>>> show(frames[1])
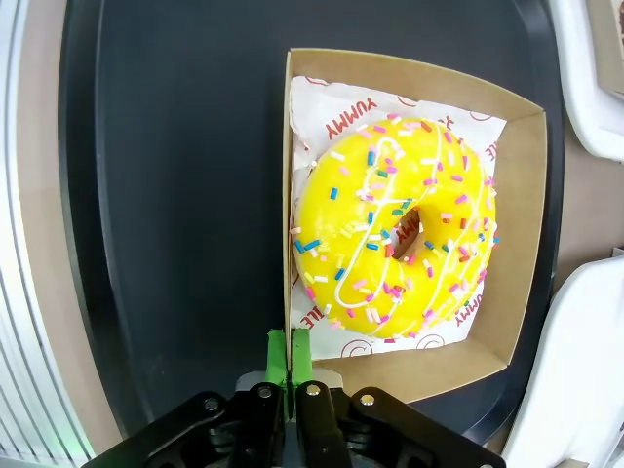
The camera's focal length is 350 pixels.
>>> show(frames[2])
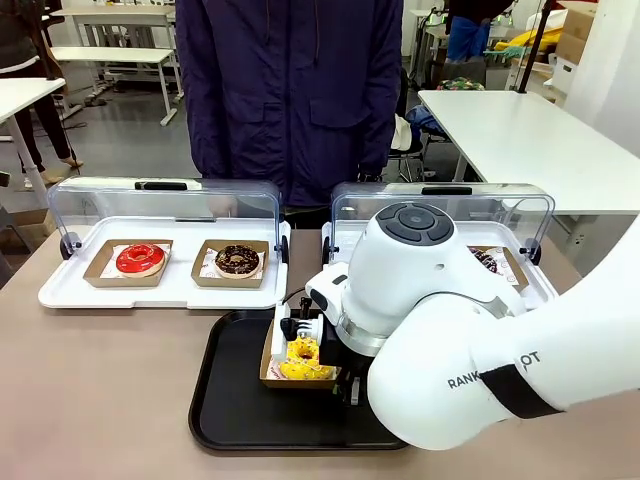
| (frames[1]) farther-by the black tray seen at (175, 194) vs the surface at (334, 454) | 3 inches |
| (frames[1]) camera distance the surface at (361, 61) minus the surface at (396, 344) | -2 inches |
